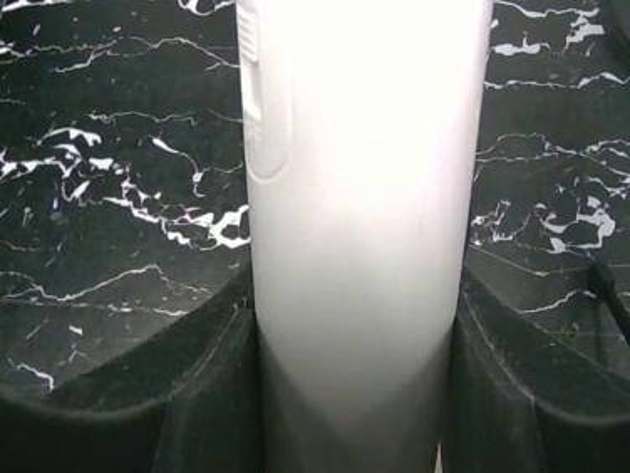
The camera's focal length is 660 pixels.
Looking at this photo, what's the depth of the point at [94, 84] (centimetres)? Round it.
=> Estimated at 42 centimetres.
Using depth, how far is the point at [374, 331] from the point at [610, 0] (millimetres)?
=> Best guess: 373 millimetres.
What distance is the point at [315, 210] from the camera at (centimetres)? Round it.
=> Somewhere near 9 centimetres.
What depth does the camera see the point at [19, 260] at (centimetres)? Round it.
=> That's 40 centimetres.
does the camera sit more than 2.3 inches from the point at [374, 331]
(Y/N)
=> Y
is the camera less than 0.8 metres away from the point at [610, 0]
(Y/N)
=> Y
